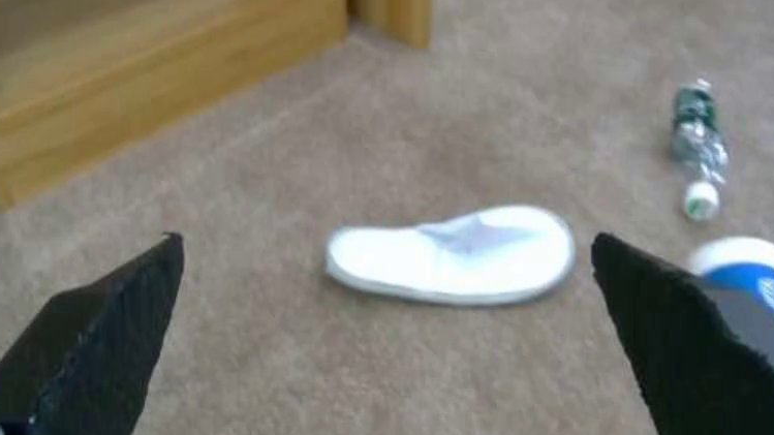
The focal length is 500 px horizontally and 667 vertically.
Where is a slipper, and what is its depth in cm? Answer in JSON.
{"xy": [509, 253], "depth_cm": 52.4}
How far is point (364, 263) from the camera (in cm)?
52.5
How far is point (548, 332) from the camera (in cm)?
49.3
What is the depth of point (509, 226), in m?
0.547
